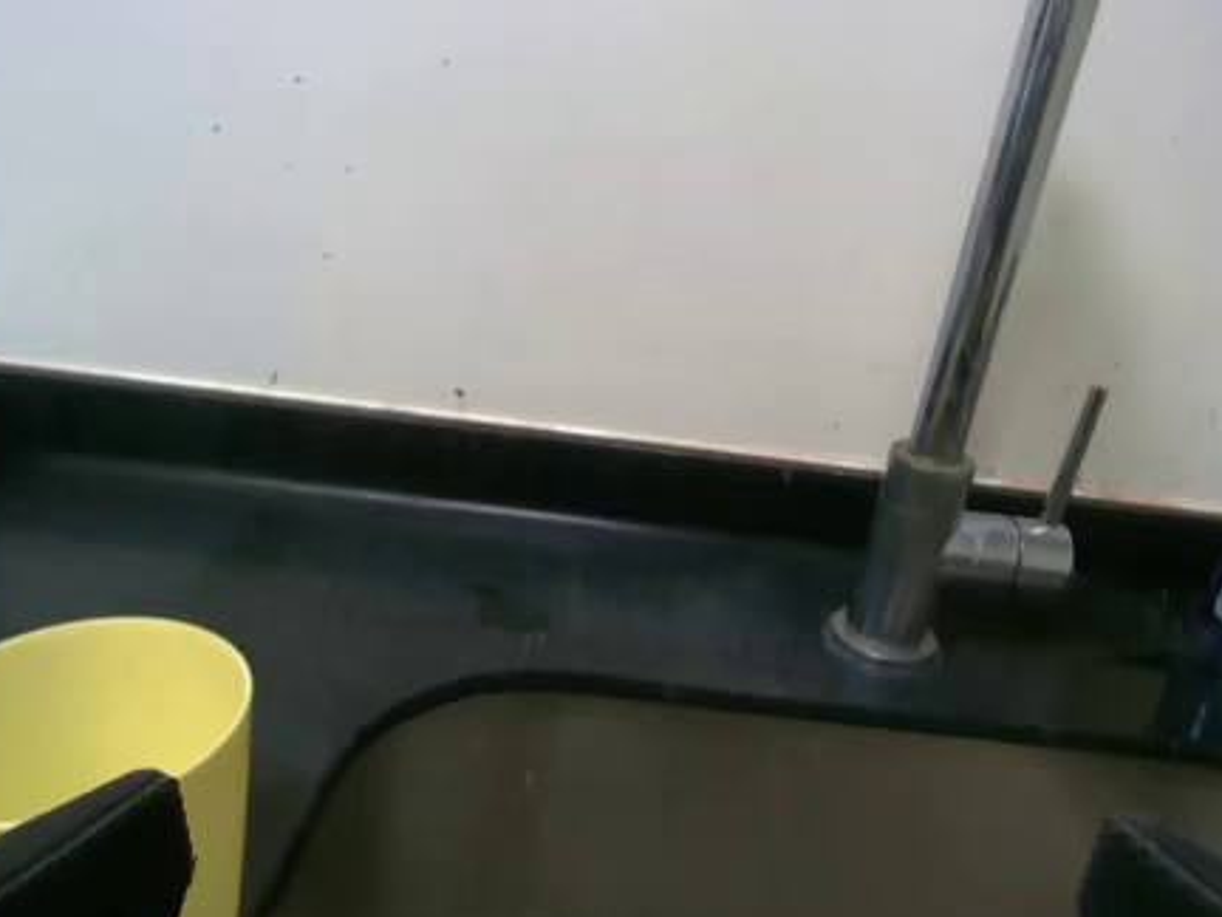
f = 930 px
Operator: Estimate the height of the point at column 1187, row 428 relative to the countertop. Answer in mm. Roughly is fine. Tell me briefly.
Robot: Its height is 86mm.
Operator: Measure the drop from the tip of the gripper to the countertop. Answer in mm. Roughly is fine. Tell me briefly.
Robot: The drop is 172mm.
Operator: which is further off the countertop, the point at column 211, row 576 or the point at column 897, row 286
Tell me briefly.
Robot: The point at column 897, row 286 is higher.
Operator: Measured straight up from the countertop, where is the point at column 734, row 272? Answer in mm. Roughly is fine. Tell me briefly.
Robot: It's 140mm up.
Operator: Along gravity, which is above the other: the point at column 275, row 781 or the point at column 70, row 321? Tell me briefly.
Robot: It's the point at column 70, row 321.
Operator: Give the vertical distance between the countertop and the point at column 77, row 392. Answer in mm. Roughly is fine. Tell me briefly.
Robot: It's 42mm up.
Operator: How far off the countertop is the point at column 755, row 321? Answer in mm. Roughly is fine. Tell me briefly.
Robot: It's 116mm up.
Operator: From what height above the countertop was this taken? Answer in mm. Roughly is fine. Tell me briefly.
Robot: It's 245mm up.
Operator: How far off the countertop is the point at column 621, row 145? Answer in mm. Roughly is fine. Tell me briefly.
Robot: Its height is 194mm.
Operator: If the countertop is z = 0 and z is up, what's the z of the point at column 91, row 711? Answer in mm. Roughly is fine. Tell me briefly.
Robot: It's 62mm up.
